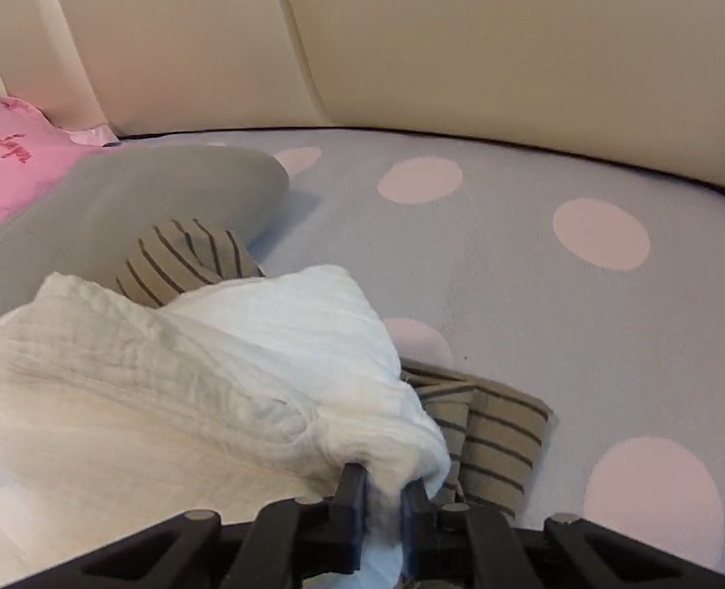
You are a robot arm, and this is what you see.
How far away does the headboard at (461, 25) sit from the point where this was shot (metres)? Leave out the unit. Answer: 0.377
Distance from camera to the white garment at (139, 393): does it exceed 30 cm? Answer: no
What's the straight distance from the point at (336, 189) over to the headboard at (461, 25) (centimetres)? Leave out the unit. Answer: 18.0
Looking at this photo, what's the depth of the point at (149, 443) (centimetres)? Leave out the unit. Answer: 13.7
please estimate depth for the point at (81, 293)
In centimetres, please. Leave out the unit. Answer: 15.2
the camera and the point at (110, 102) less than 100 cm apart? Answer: yes
